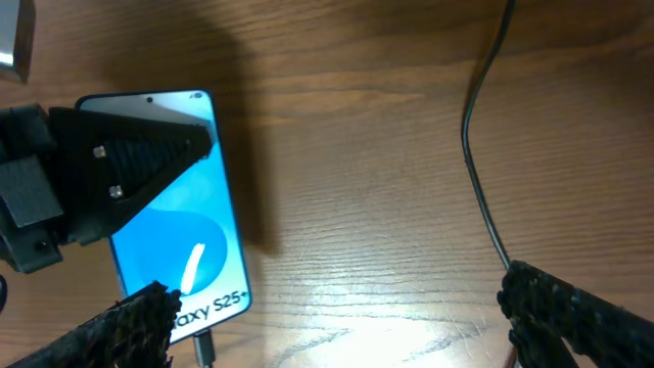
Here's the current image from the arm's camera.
Laterally, the phone lies away from the gripper tips by 95 millimeters to the left.
In the pointing direction, the distance still to close between the jaws and the phone is 103 millimeters.
